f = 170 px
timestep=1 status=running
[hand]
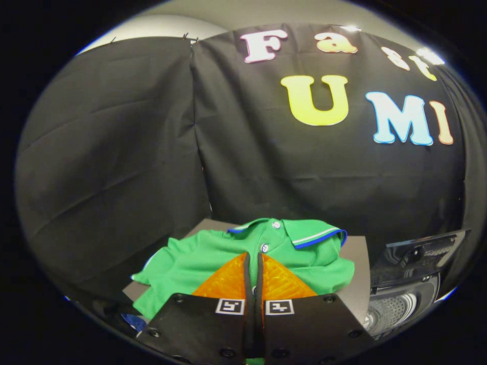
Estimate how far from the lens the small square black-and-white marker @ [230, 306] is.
2.3 in
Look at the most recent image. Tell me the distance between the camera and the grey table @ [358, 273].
6.9 in
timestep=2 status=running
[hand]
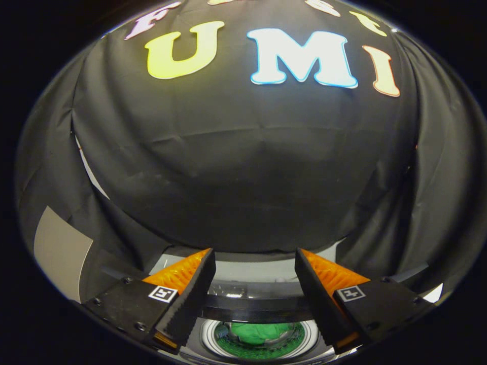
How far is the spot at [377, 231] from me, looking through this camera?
26.8 in
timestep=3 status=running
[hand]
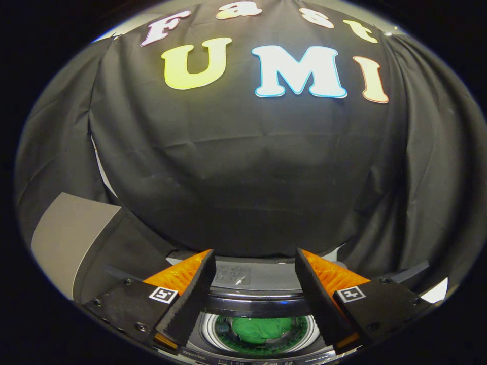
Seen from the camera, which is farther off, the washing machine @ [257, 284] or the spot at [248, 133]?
the spot at [248, 133]
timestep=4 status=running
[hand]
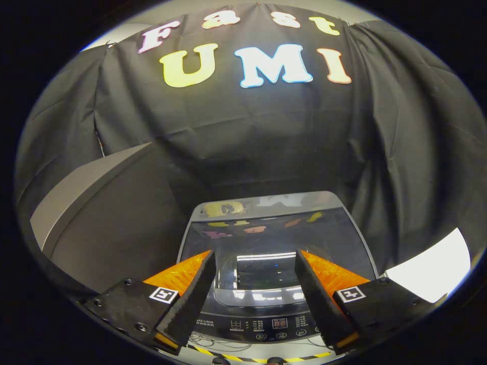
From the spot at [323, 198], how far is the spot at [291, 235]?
5.3 in
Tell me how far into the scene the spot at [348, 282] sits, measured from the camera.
2.8 in
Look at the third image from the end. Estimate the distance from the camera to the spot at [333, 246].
38.5 in
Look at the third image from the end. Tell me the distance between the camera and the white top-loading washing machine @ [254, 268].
36.8 in
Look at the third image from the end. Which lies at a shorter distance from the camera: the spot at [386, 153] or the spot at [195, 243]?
the spot at [386, 153]
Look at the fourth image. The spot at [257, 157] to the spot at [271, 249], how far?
24.3 in
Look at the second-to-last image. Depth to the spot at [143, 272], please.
8.3 in
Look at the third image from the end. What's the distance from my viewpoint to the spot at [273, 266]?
36.6 in
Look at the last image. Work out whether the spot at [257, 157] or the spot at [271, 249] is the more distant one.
the spot at [257, 157]
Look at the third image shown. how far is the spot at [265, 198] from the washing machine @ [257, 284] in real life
20.5 in
